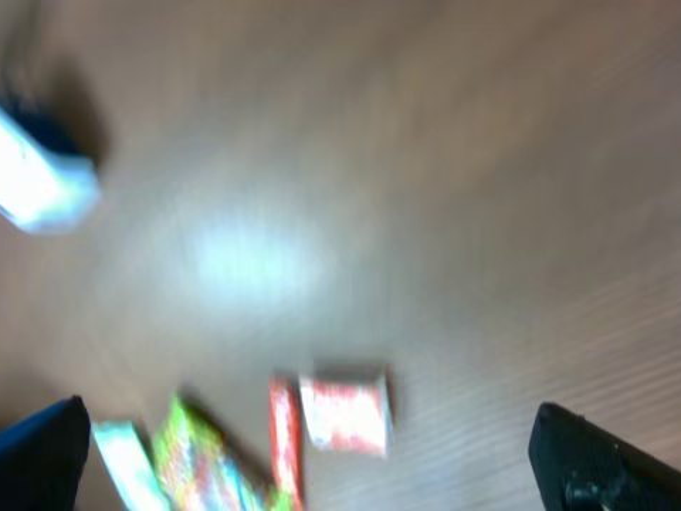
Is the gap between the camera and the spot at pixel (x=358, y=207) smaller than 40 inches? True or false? True.
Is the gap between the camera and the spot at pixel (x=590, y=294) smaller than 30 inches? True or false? True.
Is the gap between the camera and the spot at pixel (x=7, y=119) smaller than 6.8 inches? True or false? False.
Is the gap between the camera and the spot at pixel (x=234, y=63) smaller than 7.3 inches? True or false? False.
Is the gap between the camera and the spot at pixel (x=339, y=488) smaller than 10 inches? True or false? False.
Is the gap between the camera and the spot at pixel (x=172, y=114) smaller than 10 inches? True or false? False.
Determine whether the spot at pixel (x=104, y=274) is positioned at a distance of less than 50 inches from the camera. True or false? True.
